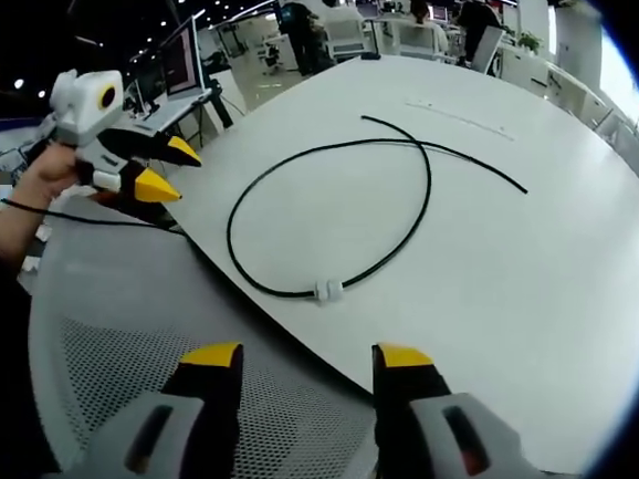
[request] What depth would a depth sensor at the camera report for the point at x=356, y=264 in cm?
[reply] 28.0 centimetres.
[request] The point at x=317, y=336 is how far from the camera in cm?
[reply] 24.0 centimetres.
[request] Could you tell me how far apart the point at x=313, y=198 and the point at x=452, y=256 really are in cm?
[reply] 21.9 centimetres.
